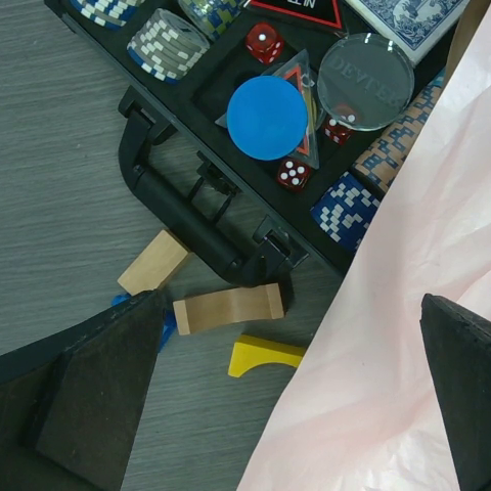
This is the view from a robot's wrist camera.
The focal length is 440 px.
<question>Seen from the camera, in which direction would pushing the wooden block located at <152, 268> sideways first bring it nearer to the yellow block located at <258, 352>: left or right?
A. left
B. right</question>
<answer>B</answer>
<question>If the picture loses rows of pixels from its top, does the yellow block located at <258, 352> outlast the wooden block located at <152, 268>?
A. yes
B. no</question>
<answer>A</answer>
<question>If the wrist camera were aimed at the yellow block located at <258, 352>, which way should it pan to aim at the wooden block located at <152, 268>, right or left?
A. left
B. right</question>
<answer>A</answer>
